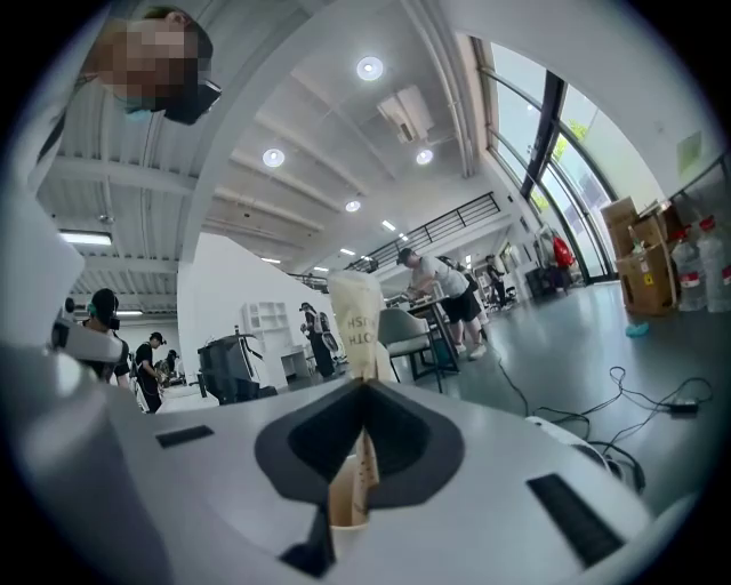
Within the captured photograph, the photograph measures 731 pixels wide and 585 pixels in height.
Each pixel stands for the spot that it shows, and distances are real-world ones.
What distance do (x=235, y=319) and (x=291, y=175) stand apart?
5.175 metres

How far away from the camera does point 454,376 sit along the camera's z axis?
4.745ft

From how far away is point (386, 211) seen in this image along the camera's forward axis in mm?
6878

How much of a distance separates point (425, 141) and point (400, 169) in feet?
5.542

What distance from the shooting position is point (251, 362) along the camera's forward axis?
2118mm

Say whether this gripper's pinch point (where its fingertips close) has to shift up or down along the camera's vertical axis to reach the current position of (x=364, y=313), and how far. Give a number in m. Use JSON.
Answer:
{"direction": "up", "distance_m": 0.039}

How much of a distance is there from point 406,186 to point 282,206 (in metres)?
5.155

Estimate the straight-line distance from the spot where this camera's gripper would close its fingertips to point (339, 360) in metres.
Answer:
4.713

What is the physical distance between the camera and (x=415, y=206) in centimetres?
622.8

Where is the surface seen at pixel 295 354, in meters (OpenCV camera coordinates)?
(-1.852, 1.534, 3.983)

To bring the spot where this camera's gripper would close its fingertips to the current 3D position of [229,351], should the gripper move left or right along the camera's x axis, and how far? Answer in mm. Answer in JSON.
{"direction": "left", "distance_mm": 1910}

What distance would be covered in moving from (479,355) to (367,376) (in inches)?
82.64

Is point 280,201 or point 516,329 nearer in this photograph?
point 516,329

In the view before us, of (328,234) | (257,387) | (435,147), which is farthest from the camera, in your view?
(328,234)

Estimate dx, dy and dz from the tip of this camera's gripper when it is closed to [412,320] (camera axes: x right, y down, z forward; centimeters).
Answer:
(34.2, 15.3, 117.9)

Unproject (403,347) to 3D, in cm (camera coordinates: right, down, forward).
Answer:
(30.5, 47.9, 146.1)

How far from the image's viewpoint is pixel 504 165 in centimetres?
345.7

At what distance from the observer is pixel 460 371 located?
58.77 inches

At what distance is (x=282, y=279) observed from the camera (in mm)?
4503

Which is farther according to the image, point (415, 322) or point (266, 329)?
point (266, 329)

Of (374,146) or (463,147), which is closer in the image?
(463,147)

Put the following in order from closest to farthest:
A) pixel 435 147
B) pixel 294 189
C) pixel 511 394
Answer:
1. pixel 511 394
2. pixel 435 147
3. pixel 294 189

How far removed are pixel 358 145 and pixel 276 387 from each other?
706.9cm

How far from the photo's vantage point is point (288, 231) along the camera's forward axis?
24.963 ft

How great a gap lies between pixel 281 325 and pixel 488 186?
310.02 inches

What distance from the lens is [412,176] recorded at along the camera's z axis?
6138mm

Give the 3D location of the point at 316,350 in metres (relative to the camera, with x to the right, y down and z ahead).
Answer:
(-1.002, 1.088, 3.137)
